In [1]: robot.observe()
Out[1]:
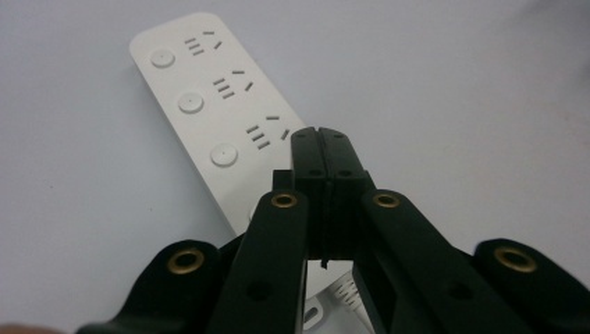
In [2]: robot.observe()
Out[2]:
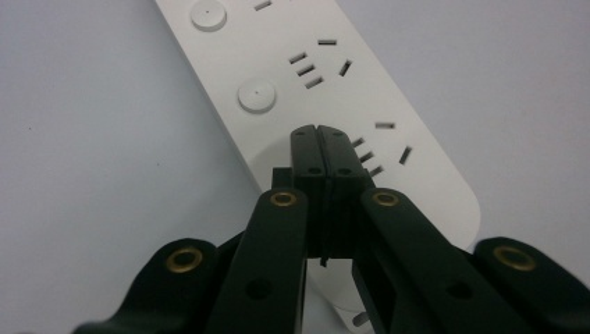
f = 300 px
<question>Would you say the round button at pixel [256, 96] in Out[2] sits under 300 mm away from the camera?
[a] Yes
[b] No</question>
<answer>a</answer>
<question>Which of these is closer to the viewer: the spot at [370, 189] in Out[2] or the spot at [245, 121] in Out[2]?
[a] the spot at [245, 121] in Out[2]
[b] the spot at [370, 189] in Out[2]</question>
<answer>b</answer>
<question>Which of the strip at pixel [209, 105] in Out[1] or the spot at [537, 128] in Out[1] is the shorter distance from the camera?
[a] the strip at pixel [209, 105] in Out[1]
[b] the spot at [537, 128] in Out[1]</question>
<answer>a</answer>
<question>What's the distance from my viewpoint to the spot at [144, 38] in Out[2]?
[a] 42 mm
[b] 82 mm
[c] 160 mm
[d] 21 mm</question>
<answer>c</answer>
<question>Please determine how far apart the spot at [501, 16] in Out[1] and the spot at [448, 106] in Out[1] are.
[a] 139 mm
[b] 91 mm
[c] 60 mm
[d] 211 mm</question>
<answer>a</answer>
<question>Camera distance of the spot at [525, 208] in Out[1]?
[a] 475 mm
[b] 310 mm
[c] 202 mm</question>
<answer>c</answer>
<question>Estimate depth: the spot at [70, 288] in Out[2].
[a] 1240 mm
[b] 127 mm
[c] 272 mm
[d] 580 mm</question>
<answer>b</answer>
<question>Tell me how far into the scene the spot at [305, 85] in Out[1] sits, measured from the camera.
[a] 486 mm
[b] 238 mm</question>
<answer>b</answer>
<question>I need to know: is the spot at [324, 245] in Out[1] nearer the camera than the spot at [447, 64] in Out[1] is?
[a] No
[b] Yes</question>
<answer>b</answer>
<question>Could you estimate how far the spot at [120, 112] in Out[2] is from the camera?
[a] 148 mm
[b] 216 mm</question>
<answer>a</answer>
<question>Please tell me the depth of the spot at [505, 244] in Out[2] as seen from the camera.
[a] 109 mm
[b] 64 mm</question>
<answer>b</answer>
